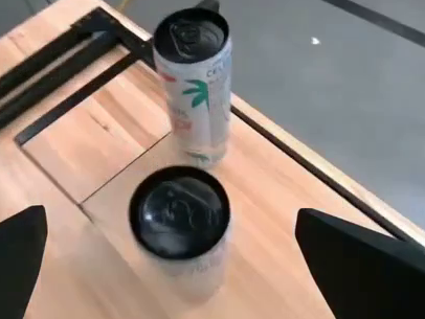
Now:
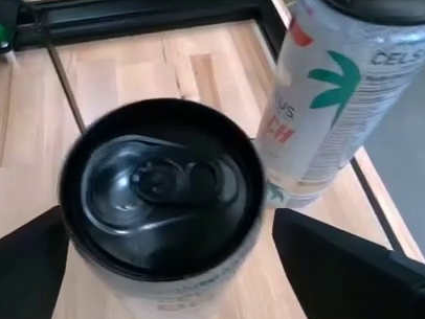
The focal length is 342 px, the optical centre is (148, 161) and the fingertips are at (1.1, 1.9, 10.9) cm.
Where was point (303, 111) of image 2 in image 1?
[190, 110]
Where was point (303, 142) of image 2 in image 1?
[200, 126]
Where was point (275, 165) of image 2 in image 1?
[193, 144]
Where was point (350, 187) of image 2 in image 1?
[241, 129]
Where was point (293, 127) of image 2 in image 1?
[190, 120]
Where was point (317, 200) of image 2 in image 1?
[229, 147]
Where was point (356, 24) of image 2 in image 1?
[191, 65]
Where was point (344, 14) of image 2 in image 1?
[183, 62]
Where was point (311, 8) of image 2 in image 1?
[165, 64]
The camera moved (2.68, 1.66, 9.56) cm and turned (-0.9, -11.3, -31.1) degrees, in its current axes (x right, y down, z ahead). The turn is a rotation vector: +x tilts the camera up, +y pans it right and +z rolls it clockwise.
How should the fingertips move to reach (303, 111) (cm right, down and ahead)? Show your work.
Same point in image 1: (190, 110)
Lens distortion: small
Without the rotation = (190, 110) rotated by (0.9, 11.3, 31.1) degrees = (281, 151)
Disparity in y = 151 - 111 = 40 px
Pixels from centre = 151 - 161 = -10 px
Depth = (focal length * move down - pixels from centre * move ahead) / disparity = (342 * 1.66 - (-10) * 9.56) / 40 = (567.72 - (-95.6)) / 40 = 663.32 / 40 = 16.6 cm
Right of the camera = (x - centre x) * depth / focal length = (303 - 148) * 16.6 / 342 = 7.5 cm
Down from the camera = (y - centre y) * depth / focal length = (111 - 161) * 16.6 / 342 = -2.4 cm
Offset = (right, down, depth) - fingertips = (7.5, -2.4, 16.6) - (1.1, 1.9, 10.9) = (6.4, -4.3, 5.7) cm
Would closing now pinch that exact spot? no
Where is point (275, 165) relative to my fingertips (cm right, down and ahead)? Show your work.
Same point in image 1: (193, 144)
Lens distortion: small
Without the rotation = (193, 144) rotated by (0.9, 11.3, 31.1) degrees = (265, 183)
Disparity in y = 183 - 165 = 18 px
Pixels from centre = 183 - 161 = 22 px
Depth = (focal length * move down - pixels from centre * move ahead) / disparity = (342 * 1.66 - 22 * 9.56) / 18 = (567.72 - 210.32) / 18 = 357.4 / 18 = 19.9 cm
Right of the camera = (x - centre x) * depth / focal length = (275 - 148) * 19.9 / 342 = 7.4 cm
Down from the camera = (y - centre y) * depth / focal length = (165 - 161) * 19.9 / 342 = 0.2 cm
Offset = (right, down, depth) - fingertips = (7.4, 0.2, 19.9) - (1.1, 1.9, 10.9) = (6.3, -1.7, 9.0) cm
Would closing now pinch that exact spot? no
